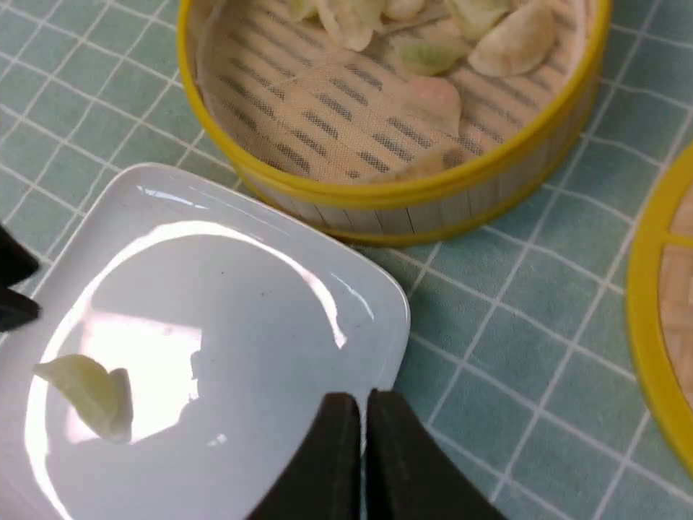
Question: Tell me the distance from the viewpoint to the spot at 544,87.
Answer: I'd estimate 39.1 cm.

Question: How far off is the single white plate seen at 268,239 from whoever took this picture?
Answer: The single white plate seen at 268,239 sits about 41.9 cm away.

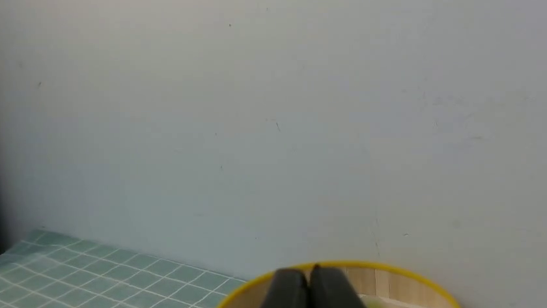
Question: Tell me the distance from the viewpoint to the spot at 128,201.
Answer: I'd estimate 94.7 cm.

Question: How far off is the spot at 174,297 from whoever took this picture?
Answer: The spot at 174,297 sits about 81.6 cm away.

